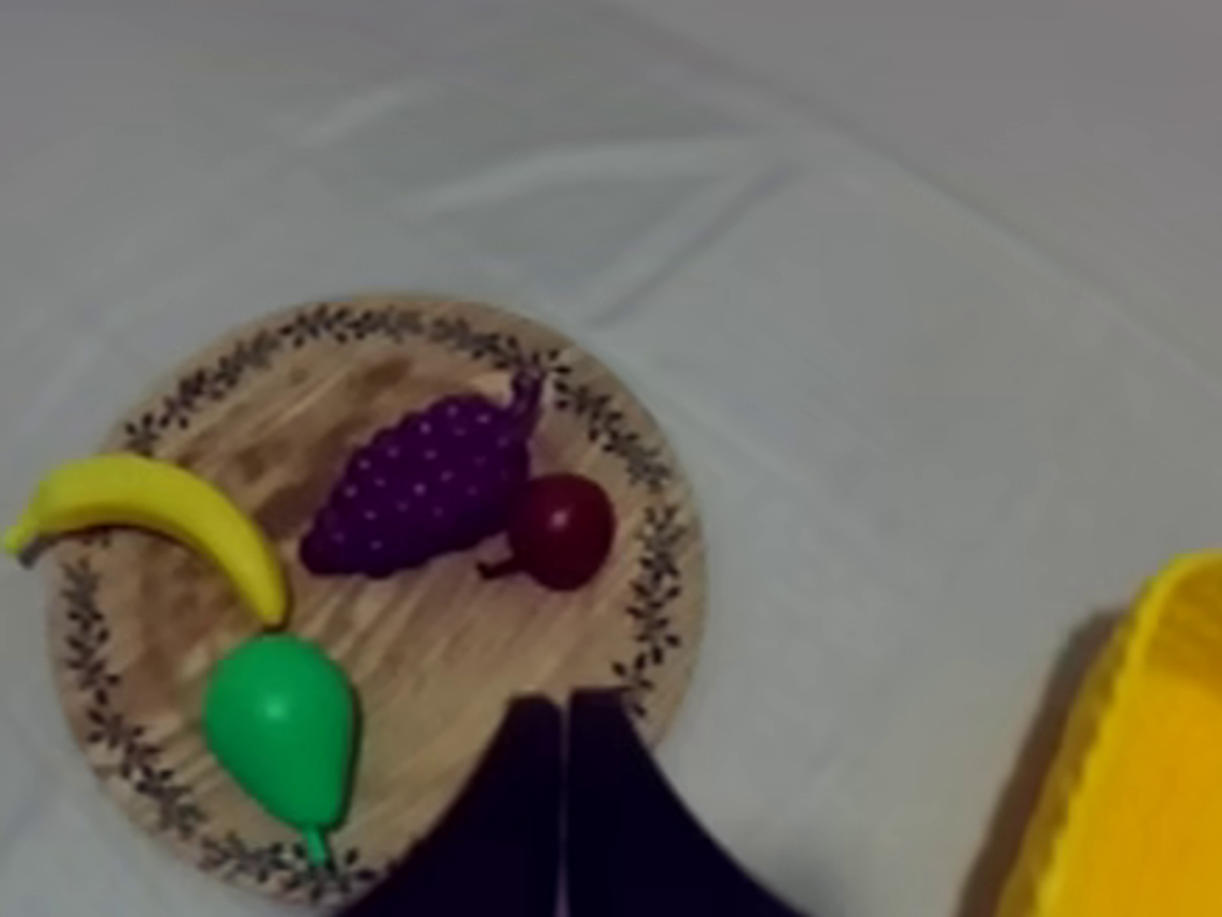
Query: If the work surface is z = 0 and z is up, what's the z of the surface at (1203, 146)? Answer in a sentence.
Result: Measured up from the work surface, the surface at (1203, 146) is at 9.6 cm.
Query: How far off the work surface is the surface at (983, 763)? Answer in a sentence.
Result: Relative to the work surface, the height of the surface at (983, 763) is 0.0 cm.
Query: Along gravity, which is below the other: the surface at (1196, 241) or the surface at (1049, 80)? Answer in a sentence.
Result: Of the surface at (1196, 241) and the surface at (1049, 80), the surface at (1196, 241) is lower.
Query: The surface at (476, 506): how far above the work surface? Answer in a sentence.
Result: Relative to the work surface, the height of the surface at (476, 506) is 4.1 cm.
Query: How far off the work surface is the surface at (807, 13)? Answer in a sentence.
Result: Relative to the work surface, the height of the surface at (807, 13) is 4.4 cm.
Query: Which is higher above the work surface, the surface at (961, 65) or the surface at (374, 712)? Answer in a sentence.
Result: The one that's higher is the surface at (961, 65).
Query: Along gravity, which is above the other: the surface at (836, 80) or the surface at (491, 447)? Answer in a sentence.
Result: The one that's higher is the surface at (491, 447).
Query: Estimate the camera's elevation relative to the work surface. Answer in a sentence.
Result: The camera is 45.0 cm above the work surface.
